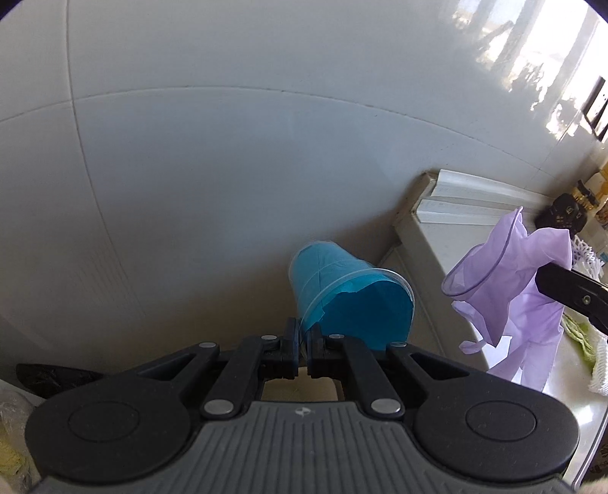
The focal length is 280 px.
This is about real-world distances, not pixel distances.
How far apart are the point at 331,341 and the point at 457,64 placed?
223 mm

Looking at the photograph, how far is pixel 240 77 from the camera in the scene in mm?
142

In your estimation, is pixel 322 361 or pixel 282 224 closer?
pixel 322 361

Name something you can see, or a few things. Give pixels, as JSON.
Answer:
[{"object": "clear plastic cup", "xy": [352, 295]}]

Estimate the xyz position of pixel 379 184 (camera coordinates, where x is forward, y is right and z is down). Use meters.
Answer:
(0.258, 0.073, -0.071)

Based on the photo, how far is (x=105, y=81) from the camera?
0.355 feet

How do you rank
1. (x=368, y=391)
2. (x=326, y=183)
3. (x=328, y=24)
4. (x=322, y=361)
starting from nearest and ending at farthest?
1. (x=368, y=391)
2. (x=322, y=361)
3. (x=328, y=24)
4. (x=326, y=183)

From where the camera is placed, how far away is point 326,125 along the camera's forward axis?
18.9 centimetres

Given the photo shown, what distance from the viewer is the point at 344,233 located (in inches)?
12.17

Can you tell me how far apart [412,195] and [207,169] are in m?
0.21

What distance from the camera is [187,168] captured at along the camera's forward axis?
18.5cm

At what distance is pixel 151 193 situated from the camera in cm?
19.1

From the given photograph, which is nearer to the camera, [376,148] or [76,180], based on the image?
[76,180]

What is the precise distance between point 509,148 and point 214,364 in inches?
14.52

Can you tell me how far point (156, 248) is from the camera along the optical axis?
0.792 feet

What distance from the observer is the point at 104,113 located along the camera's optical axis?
125 mm

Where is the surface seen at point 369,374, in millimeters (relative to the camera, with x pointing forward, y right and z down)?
(74, 19, 33)

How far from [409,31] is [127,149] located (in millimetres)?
209
